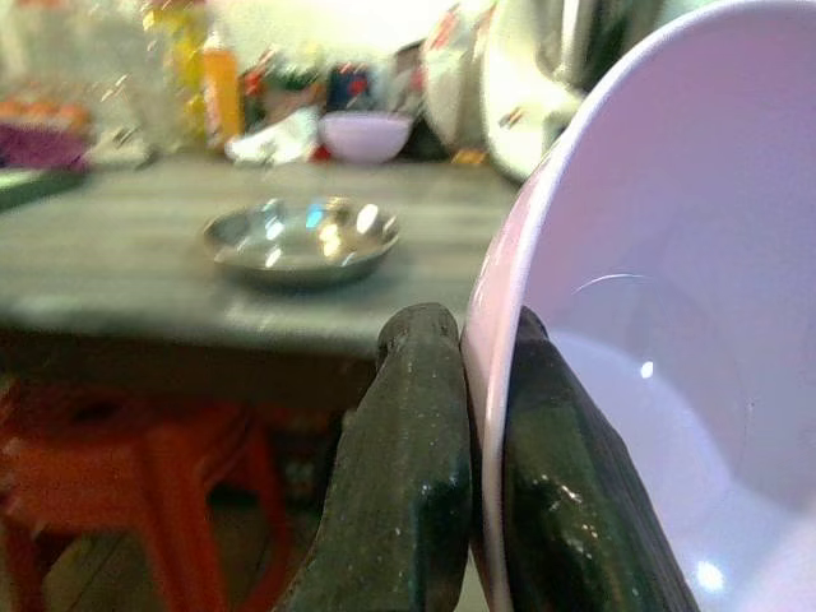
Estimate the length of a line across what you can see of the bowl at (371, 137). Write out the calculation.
True size ≈ 13.3 cm
Endpoints: (321, 137), (407, 137)
Size in the image = 407 − 321 = 86 px
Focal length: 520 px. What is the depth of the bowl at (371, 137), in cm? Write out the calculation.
Depth = focal length × true size ÷ size in the image = 520 × 13.3 ÷ 86 = 80.4 cm
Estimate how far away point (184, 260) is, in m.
0.424
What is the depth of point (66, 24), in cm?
90.9
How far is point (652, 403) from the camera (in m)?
0.138
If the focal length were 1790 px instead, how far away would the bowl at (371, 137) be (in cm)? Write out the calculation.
Depth = focal length × true size ÷ size in the image = 1790 × 13.3 ÷ 86 = 276.8 cm
